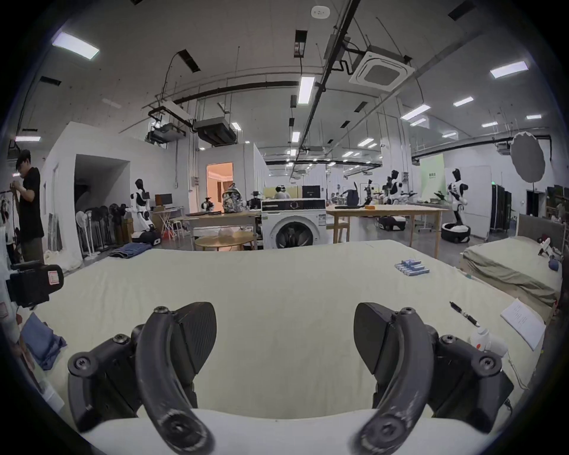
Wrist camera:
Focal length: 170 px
**Judging from the image, how far is pixel (298,322) from pixel (263,206), in centimeters?**
That's roughly 120.6 centimeters.

**Find the distance between pixel (403,300) and pixel (392,119). Report lengths in centimeters.**
Around 761.5 centimeters.

**How far are pixel (327,264) and pixel (385,238) from each other, in centimeters?**
My estimate is 321.6 centimeters.

**Checking: how far is pixel (263,206) from my camera right now, in centimeters?**
Roughly 149.0 centimeters.

**How far does pixel (327,264) lie from the point of view of this shot, in centimeters?**
The camera is 74.1 centimeters from pixel (327,264).

